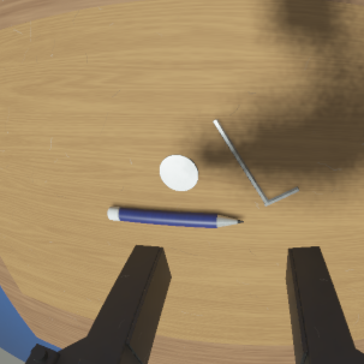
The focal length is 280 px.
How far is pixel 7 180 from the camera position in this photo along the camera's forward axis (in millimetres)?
228

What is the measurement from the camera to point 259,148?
0.503ft

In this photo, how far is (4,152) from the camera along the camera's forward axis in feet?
0.697

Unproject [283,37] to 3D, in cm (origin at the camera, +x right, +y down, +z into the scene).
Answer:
(5.0, -7.3, 12.1)

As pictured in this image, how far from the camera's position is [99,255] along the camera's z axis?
235 millimetres

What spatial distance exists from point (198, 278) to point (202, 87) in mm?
148

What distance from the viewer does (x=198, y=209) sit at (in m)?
0.184

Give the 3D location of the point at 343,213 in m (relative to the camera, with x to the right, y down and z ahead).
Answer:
(0.104, 0.023, 0.160)

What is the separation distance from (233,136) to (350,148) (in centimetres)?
6.9

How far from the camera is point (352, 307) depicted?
0.204 meters

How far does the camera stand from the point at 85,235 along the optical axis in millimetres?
228

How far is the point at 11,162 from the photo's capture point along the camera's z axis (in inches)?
8.48
